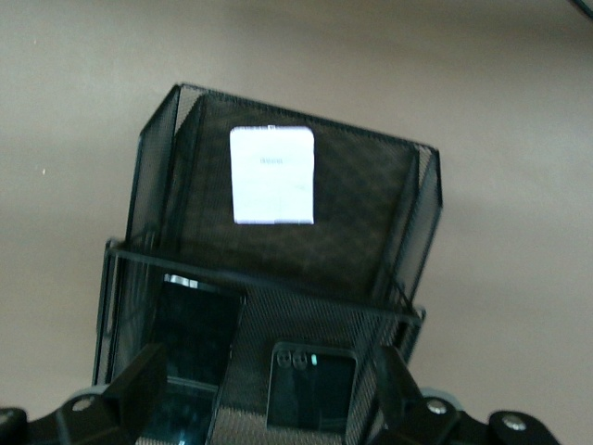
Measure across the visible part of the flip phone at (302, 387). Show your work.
Real size ~ 6.9 cm
Opposite edges: (270, 383), (351, 394)
Size in pixels = sqrt((351 - 270)**2 + (394 - 383)**2) = 82 px
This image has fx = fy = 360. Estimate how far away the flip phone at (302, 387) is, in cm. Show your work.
Depth = focal length * real size / size in pixels = 360 * 6.9 / 82 = 30.3 cm
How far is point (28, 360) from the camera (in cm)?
45.9
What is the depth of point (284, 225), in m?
0.41
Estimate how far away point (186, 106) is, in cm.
36.2
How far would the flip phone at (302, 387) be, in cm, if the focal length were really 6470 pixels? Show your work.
Depth = focal length * real size / size in pixels = 6470 * 6.9 / 82 = 544.4 cm
